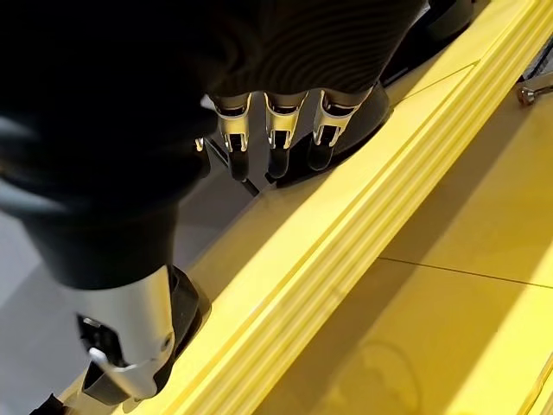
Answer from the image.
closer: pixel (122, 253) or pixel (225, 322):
pixel (122, 253)
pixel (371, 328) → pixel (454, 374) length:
17.9 cm
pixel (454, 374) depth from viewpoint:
41.1 cm
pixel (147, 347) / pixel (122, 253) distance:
3.3 cm
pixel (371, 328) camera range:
58.1 cm
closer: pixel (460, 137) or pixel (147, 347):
pixel (147, 347)
